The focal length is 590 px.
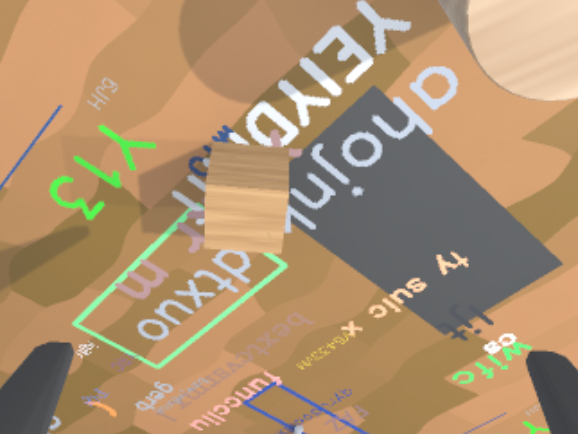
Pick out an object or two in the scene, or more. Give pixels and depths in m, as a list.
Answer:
- cube [246, 198]: 0.190 m

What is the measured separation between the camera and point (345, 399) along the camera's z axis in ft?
0.983

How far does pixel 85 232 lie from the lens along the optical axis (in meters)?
0.232

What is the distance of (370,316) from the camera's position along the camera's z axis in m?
0.262

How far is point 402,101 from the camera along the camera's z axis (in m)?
0.199

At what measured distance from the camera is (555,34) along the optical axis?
0.120 metres

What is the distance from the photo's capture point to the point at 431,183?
21.9 cm

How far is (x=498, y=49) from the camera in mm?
122

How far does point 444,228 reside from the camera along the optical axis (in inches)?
9.14
